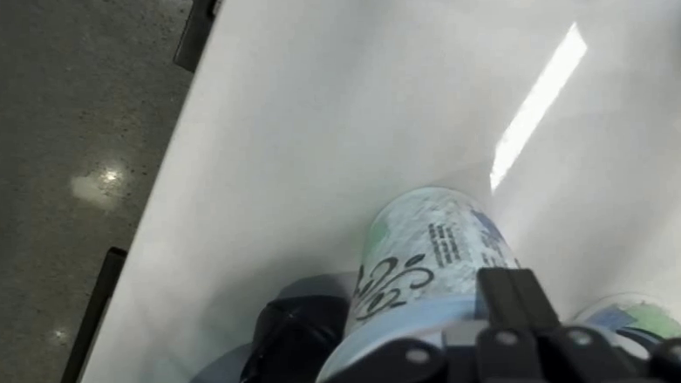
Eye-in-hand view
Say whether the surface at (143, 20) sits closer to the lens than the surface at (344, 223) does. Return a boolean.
false
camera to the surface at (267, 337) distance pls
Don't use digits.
twenty-seven centimetres
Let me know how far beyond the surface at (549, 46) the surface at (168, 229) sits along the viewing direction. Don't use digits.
four centimetres
